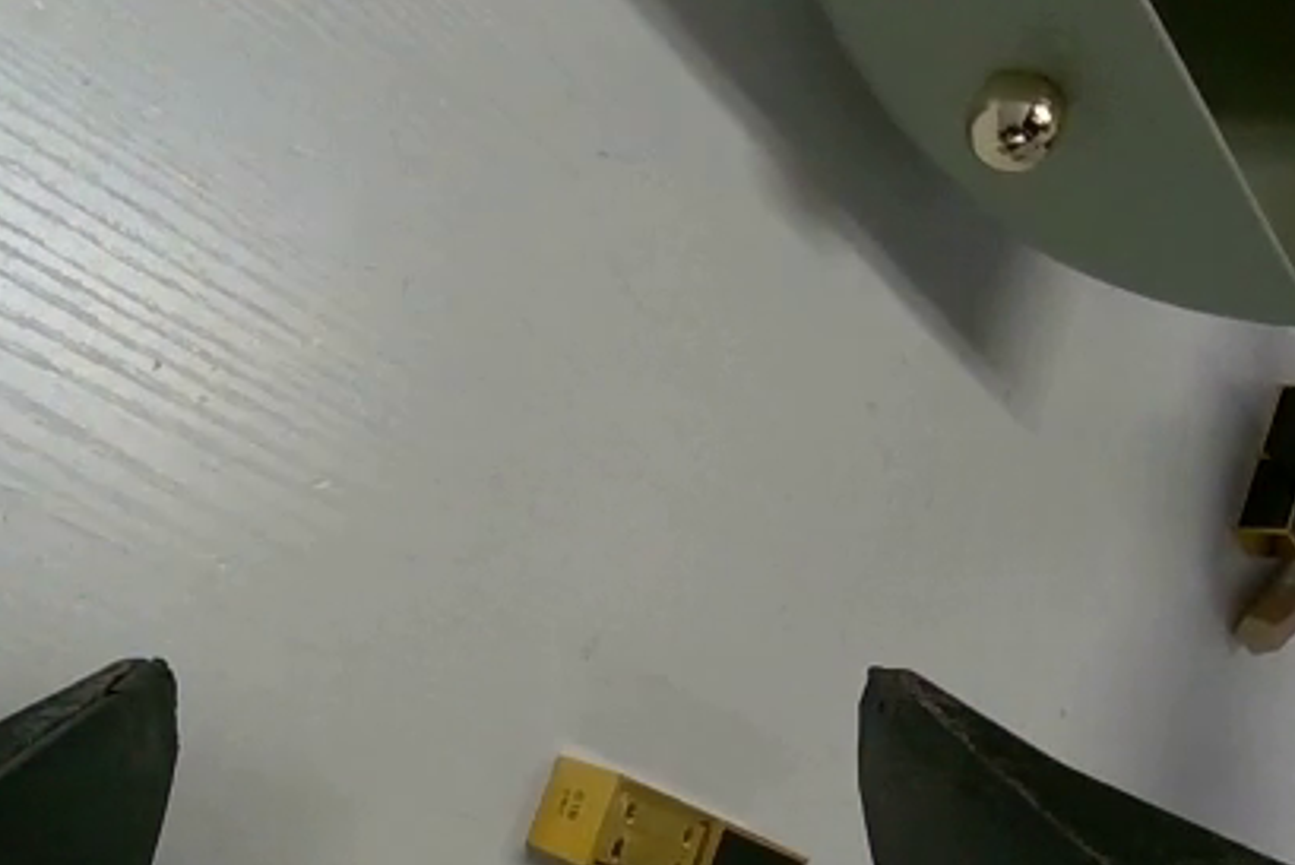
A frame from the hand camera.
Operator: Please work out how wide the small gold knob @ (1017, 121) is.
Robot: 0.021 metres.
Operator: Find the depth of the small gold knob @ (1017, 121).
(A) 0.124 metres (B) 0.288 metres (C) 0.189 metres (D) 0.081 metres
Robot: (B) 0.288 metres
